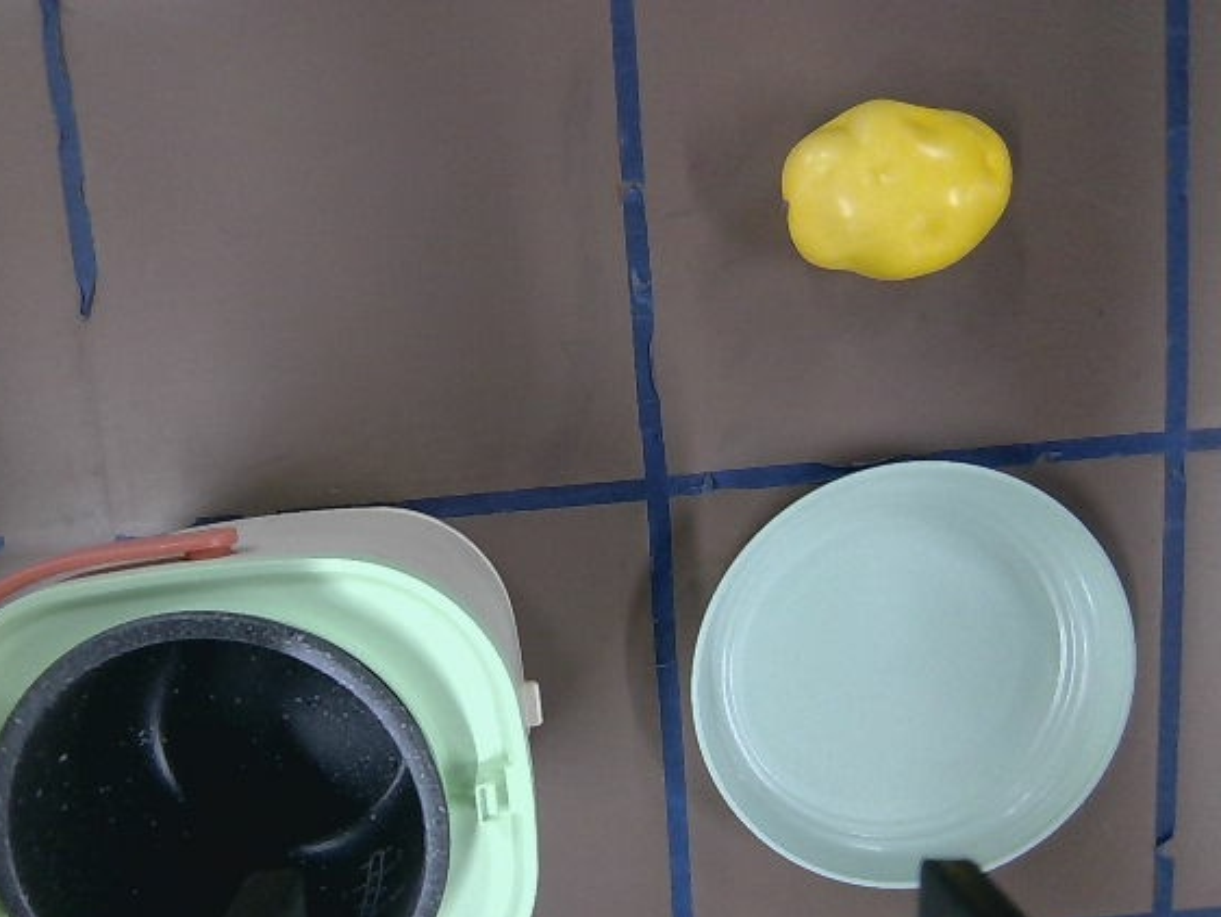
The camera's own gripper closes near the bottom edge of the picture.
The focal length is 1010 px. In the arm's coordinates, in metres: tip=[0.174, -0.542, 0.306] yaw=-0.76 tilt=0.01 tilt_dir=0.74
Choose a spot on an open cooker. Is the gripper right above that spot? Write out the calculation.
Open cooker: pixel (222, 805)
Going straight down, the gripper lands at: (558, 581)
Offset right in the picture ≈ -0.133 m
Offset up in the picture ≈ -0.071 m
Picture right, in the arm's axes = (cos(yaw), sin(yaw)) = (cos(-0.76), sin(-0.76)) = (0.725, -0.689)
Picture up, in the arm's axes = (-sin(yaw), cos(yaw)) = (0.689, 0.725)
Move = offset right × picture right + offset up × picture up = -0.133 × (0.725, -0.689) + (-0.071) × (0.689, 0.725) = (-0.145, 0.040) m
Goal = tip + move = (0.174, -0.542) + (-0.145, 0.040) = (0.029, -0.502) m
Distance to move = √((-0.145)² + 0.040²) = 0.150 m
Lined up (within 0.02 m)? 0.150 ≥ 0.02, so no
